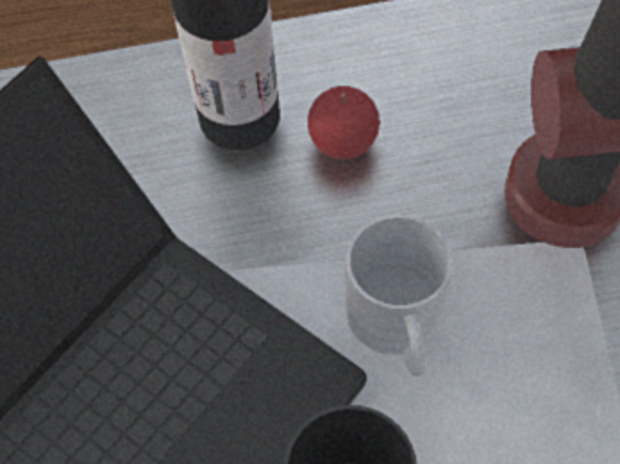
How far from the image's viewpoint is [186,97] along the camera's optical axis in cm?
93.0

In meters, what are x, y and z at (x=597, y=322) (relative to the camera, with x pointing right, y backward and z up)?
(0.238, -0.804, -0.074)

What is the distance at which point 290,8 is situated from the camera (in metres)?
2.16

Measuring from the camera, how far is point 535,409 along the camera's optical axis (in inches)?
30.30

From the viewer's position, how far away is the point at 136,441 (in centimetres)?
75.5

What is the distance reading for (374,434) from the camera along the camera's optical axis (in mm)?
700

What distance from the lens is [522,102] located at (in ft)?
3.00

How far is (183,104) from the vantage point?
926mm

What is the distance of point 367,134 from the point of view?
0.85m

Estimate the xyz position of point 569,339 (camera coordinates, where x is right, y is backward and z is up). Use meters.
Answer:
(0.213, -0.797, -0.089)
